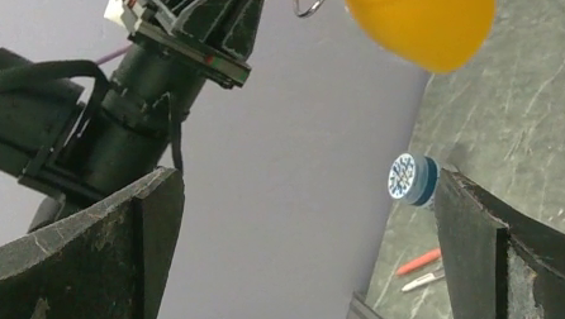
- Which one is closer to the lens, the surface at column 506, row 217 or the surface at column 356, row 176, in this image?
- the surface at column 506, row 217
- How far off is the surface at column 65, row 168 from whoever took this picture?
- 0.38 m
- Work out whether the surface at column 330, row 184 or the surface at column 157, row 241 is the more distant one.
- the surface at column 330, row 184
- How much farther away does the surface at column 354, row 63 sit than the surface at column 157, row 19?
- 0.43 m
